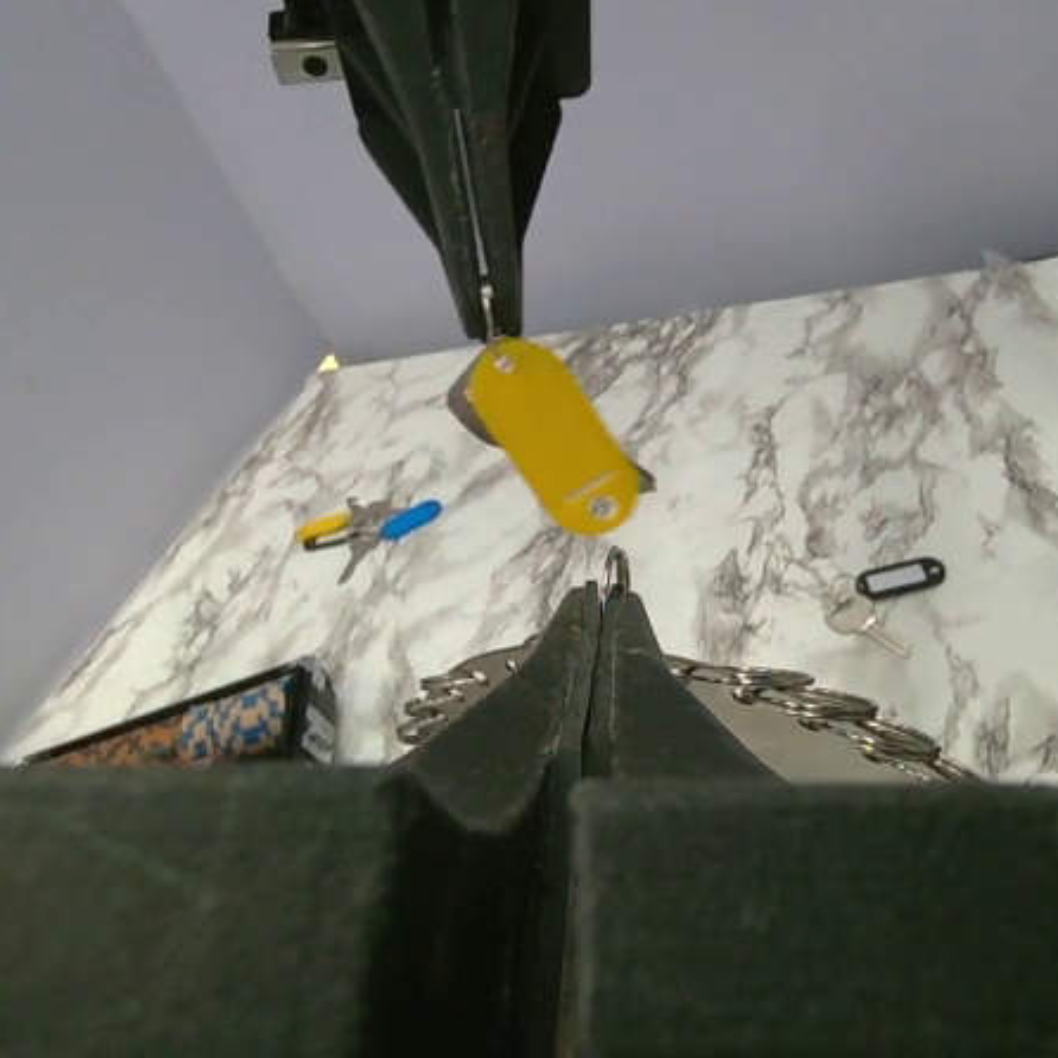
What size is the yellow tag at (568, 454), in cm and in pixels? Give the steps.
True size ≈ 4.7 cm
Edge pixels: (489, 346), (618, 523)
Size in pixels = sqrt((618 - 489)^2 + (523 - 346)^2) = 219 px
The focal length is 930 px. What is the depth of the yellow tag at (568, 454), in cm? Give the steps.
Depth = focal length * true size / size in pixels = 930 * 4.7 / 219 = 20.0 cm
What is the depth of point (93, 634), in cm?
71.6
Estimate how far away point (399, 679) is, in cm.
56.8
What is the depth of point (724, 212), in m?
0.787
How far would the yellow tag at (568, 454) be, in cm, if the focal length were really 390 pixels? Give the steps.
Depth = focal length * true size / size in pixels = 390 * 4.7 / 219 = 8.4 cm
